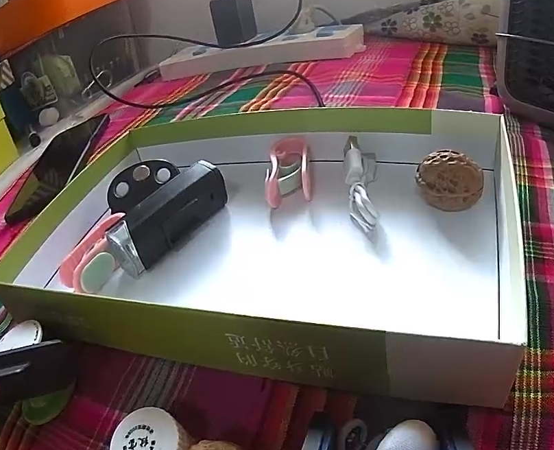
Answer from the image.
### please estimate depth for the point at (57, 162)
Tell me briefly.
I'd say 14.3 inches.

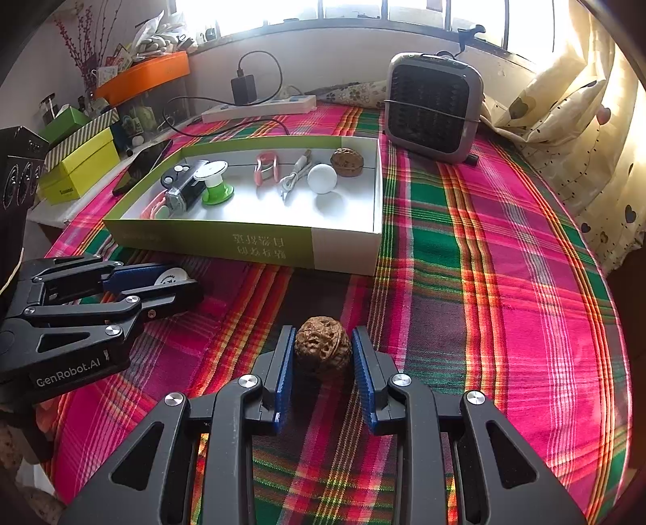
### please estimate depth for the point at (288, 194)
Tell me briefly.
I'd say 8.5 inches.

